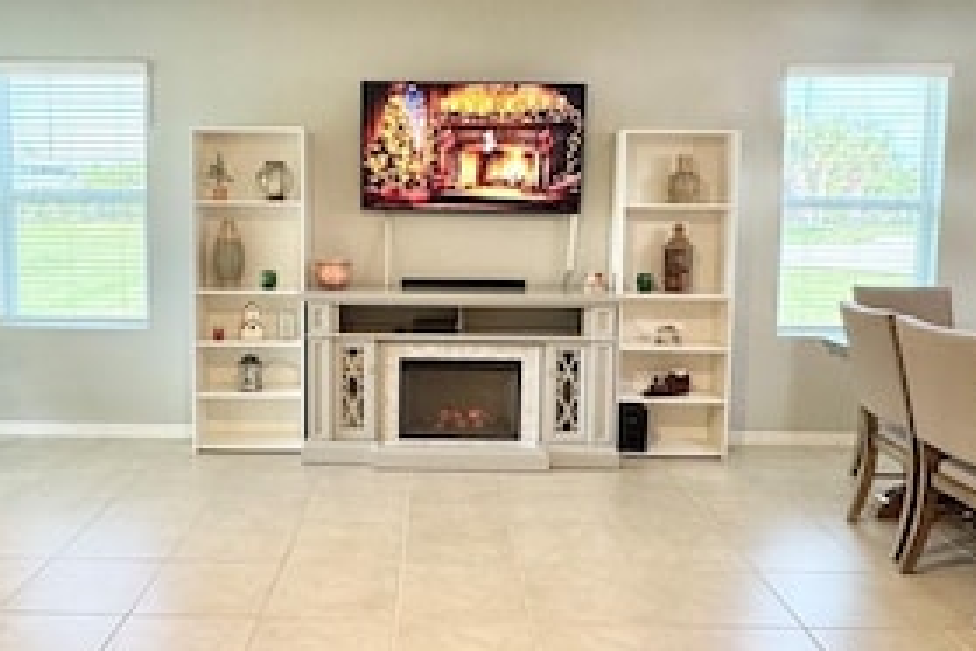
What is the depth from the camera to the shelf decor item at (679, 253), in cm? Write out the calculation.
Edges: (679, 221), (676, 293)
True size across the view ≈ 39.1 cm
Size in pixels = √((679 - 676)² + (293 - 221)²) = 72 px
Focal length ≈ 910 px
Distance = focal length × true size / size in pixels = 910 × 39.1 / 72 = 494.2 cm
